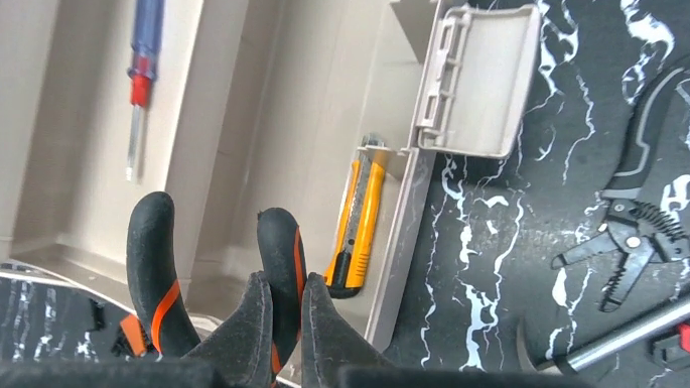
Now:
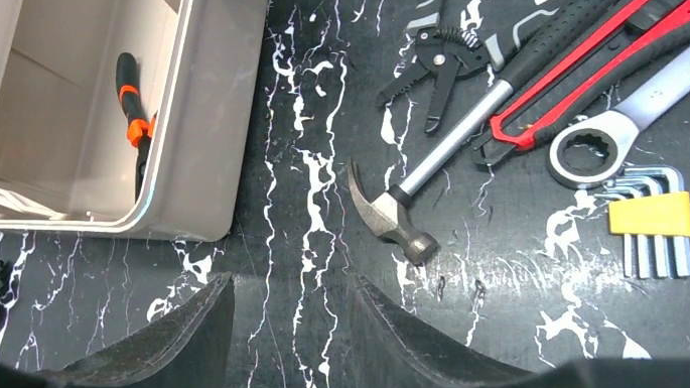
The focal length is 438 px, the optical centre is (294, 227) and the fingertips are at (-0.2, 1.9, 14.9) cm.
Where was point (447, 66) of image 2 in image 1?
[641, 248]
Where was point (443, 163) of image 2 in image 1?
[618, 350]
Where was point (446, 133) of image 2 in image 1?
[625, 320]
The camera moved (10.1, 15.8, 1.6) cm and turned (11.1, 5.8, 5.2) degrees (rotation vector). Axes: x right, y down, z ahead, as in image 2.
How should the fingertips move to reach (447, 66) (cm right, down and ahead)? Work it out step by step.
Match in image 1: (641, 248)
Lens distortion: small
With the camera's turn undone = (641, 248) rotated by (-11.1, -5.8, -5.2) degrees = (584, 302)
Parallax in y = 302 - 66 = 236 px
Pixels from centre = 302 - 227 = 75 px
Depth = (focal length * move down - pixels from centre * move ahead) / parallax = (438 * 15.8 - 75 * 1.6) / 236 = (6920.4 - 120) / 236 = 6800.4 / 236 = 28.8 cm
Right of the camera = (x - centre x) * depth / focal length = (447 - 294) * 28.8 / 438 = 10.1 cm
Down from the camera = (y - centre y) * depth / focal length = (66 - 227) * 28.8 / 438 = -10.6 cm
Offset = (right, down, depth) - fingertips = (10.1, -10.6, 28.8) - (-0.2, 1.9, 14.9) = (10.3, -12.5, 13.9) cm
Would the fingertips close on that exact spot? no
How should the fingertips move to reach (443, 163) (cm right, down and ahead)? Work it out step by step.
Match in image 1: (618, 350)
Lens distortion: small
With the camera's turn undone = (618, 350) rotated by (-11.1, -5.8, -5.2) degrees = (586, 407)
Parallax in y = 407 - 163 = 244 px
Pixels from centre = 407 - 227 = 180 px
Depth = (focal length * move down - pixels from centre * move ahead) / parallax = (438 * 15.8 - 180 * 1.6) / 244 = (6920.4 - 288) / 244 = 6632.4 / 244 = 27.2 cm
Right of the camera = (x - centre x) * depth / focal length = (443 - 294) * 27.2 / 438 = 9.3 cm
Down from the camera = (y - centre y) * depth / focal length = (163 - 227) * 27.2 / 438 = -4.0 cm
Offset = (right, down, depth) - fingertips = (9.3, -4.0, 27.2) - (-0.2, 1.9, 14.9) = (9.5, -5.9, 12.3) cm
Would the fingertips close on that exact spot? no
